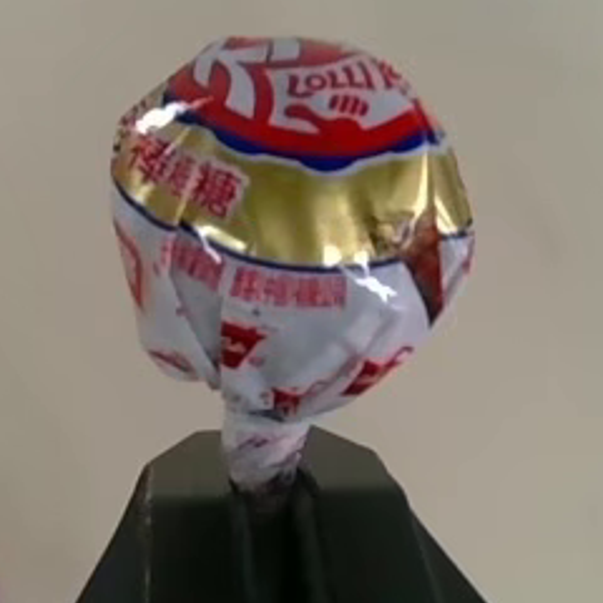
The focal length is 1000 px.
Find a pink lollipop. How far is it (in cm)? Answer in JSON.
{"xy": [290, 214], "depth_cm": 7.3}
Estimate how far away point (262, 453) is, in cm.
8.1
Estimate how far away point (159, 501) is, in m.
0.080
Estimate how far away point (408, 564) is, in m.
0.074
